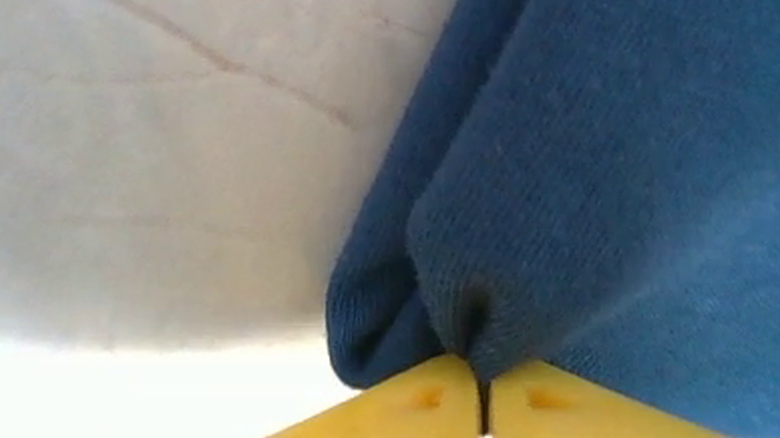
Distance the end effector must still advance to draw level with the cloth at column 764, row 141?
Roughly 1.5cm.
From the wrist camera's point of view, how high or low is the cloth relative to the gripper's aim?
2.6cm up.
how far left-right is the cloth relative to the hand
3.4cm to the right.
